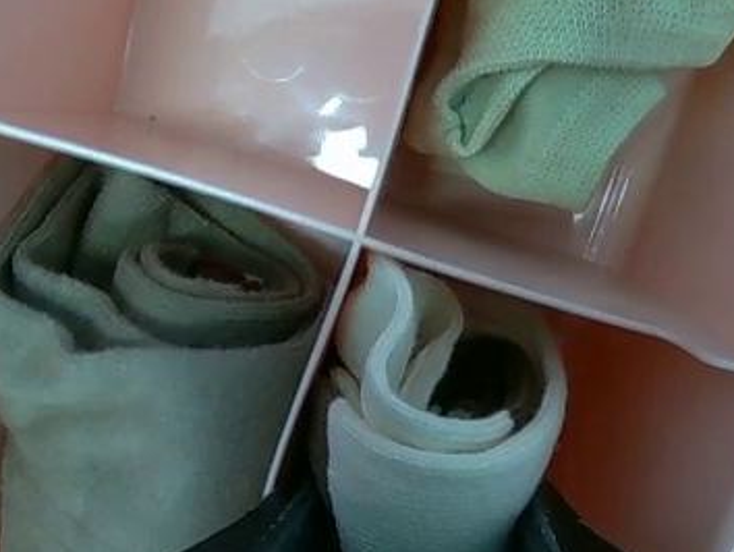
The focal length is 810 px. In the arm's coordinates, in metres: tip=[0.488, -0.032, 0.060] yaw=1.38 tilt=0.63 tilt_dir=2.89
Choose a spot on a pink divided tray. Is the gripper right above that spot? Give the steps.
Pink divided tray: pixel (216, 36)
Where the gripper would land: (423, 479)
Error right in the picture ~ -0.042 m
Error up in the picture ~ 0.081 m
Picture right, in the arm's axes = (cos(yaw), sin(yaw)) = (cos(1.38), sin(1.38)) = (0.190, 0.982)
Picture up, in the arm's axes = (-sin(yaw), cos(yaw)) = (-0.982, 0.190)
Move = error right * picture right + error up * picture up = -0.042 * (0.190, 0.982) + 0.081 * (-0.982, 0.190) = (-0.088, -0.026) m
Goal = tip + move = (0.488, -0.032) + (-0.088, -0.026) = (0.400, -0.058) m
Distance to move = sqrt((-0.088)**2 + (-0.026)**2) = 0.092 m
Lined up (within 0.02 m)? 0.092 >= 0.02, so no
